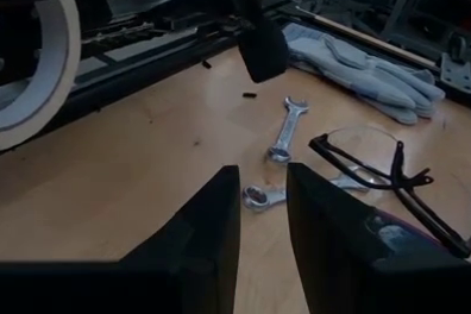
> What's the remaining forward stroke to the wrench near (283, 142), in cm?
about 24.6 cm
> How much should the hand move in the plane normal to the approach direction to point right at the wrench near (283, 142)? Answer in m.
right: 0.044 m, down: 0.098 m
